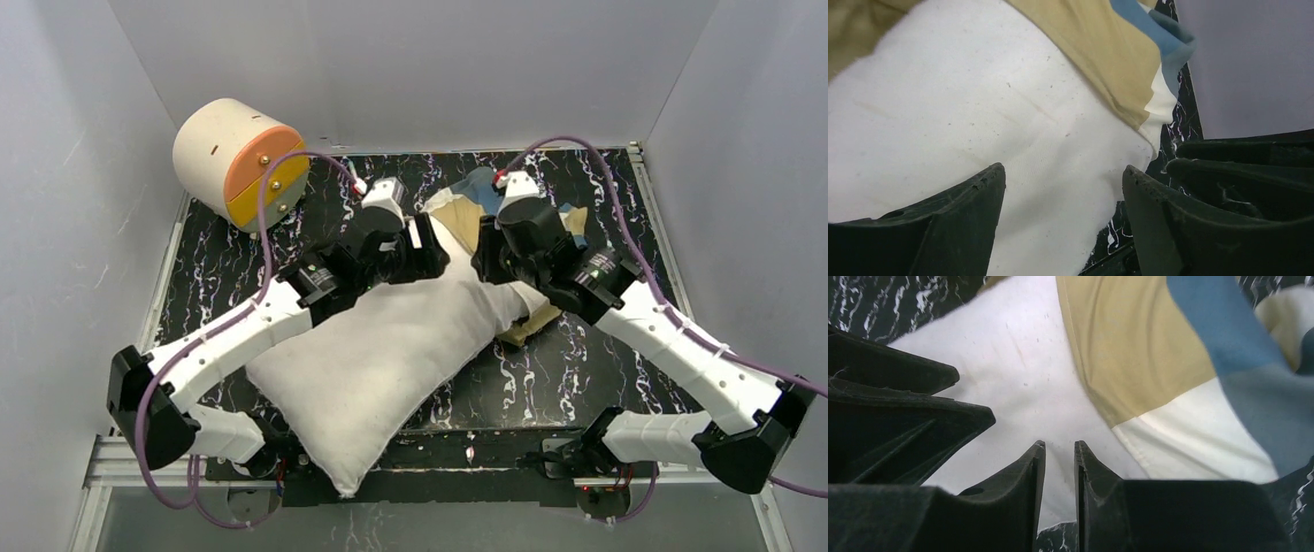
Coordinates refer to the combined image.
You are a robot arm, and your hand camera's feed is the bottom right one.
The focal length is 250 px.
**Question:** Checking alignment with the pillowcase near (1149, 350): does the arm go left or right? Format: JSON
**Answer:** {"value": "right"}

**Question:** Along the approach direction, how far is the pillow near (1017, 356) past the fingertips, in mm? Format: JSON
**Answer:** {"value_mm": 98}

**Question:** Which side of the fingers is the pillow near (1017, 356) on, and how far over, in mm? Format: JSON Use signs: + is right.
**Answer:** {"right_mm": -38}

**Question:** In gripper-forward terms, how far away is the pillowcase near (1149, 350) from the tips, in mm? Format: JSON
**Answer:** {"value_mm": 76}

